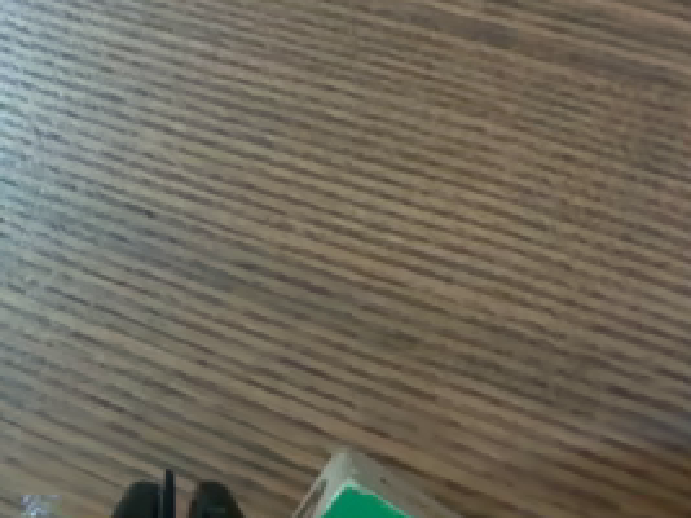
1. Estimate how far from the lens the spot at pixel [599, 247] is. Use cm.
12.9 cm.
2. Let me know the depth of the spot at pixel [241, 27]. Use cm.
13.0 cm.
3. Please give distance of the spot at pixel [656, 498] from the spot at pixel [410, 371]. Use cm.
3.6 cm.
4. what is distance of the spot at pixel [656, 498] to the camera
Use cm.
12.7 cm.
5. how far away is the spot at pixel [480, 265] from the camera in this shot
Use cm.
12.8 cm.
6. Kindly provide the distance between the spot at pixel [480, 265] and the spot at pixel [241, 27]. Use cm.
5.1 cm.
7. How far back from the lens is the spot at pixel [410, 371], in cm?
12.7 cm.
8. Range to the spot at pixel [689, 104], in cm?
13.1 cm.
